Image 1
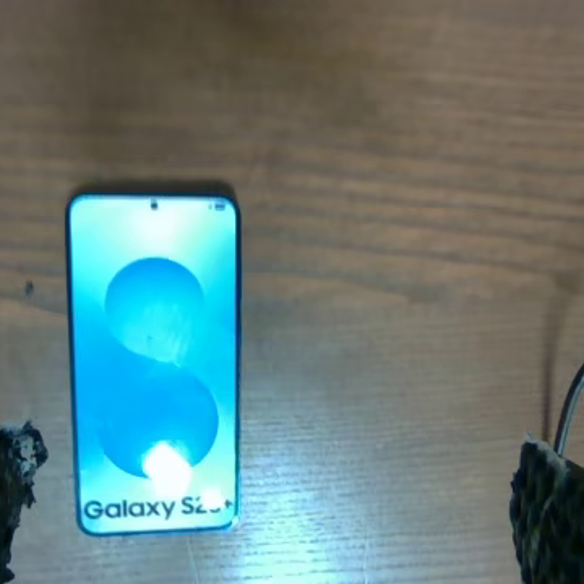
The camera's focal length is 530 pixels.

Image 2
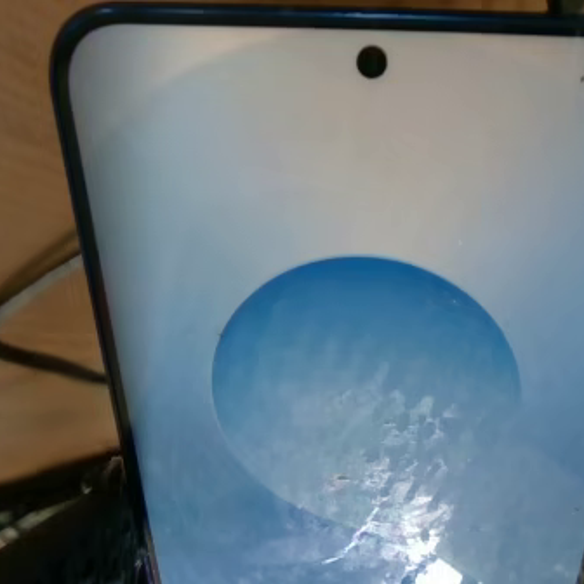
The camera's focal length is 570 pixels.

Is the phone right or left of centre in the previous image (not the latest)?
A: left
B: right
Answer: A
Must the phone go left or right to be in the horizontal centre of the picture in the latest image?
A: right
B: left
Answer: B
